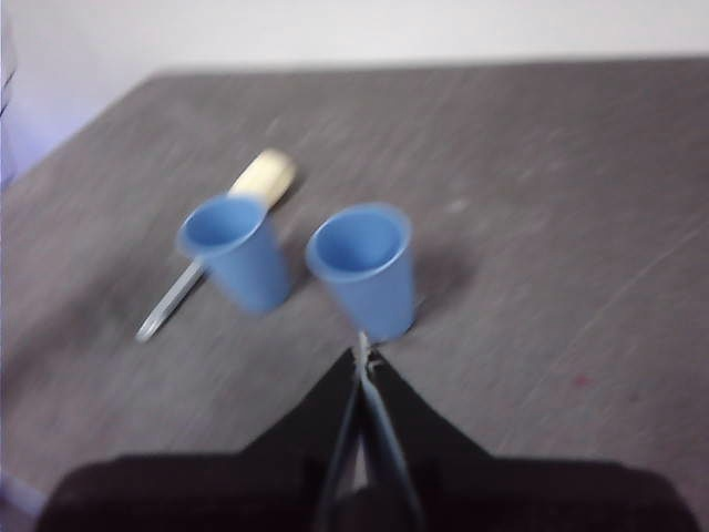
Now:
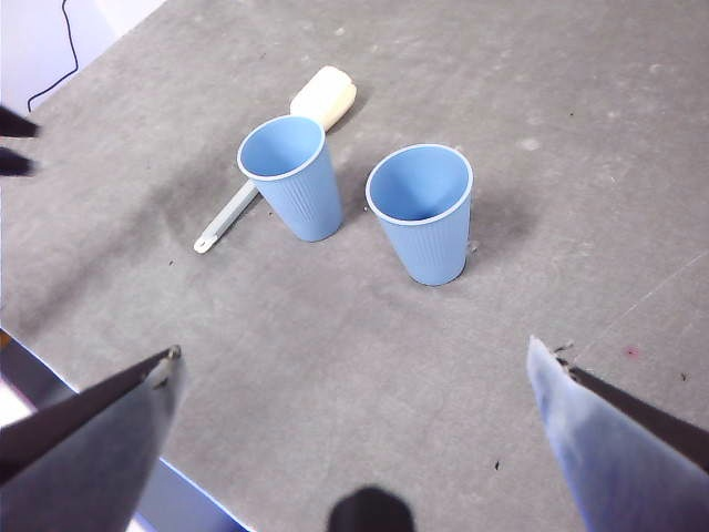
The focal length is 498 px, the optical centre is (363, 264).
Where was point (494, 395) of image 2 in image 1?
hidden
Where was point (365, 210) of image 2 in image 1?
[312, 278]
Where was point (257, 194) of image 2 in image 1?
[201, 276]
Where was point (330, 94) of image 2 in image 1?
[269, 174]
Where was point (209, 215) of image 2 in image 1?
[154, 300]
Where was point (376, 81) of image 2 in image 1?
[310, 165]
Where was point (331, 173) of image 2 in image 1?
[276, 245]
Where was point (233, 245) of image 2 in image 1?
[180, 325]
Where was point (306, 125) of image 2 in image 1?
[249, 200]
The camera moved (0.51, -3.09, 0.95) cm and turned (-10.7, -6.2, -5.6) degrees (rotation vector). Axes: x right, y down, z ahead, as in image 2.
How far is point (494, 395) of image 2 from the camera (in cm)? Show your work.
Match in image 1: hidden, so can't triangulate
Estimated depth ≈ 38.7 cm
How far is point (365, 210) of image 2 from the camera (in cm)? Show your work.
Match in image 1: (312, 278)
Lens distortion: small
With the camera's turn undone = (312, 278) rotated by (10.7, 6.2, 5.6) degrees = (369, 182)
Shift in y = 182 − 210 = -28 px
Pixels from centre = 182 − 264 = -82 px
Depth = (focal length × move down − pixels from centre × move ahead) ÷ shift = (498 × (-3.09) − (-82) × 0.95) ÷ (-28) = (-1538.82 − (-77.9)) ÷ (-28) = -1460.92 ÷ (-28) = 52.2 cm
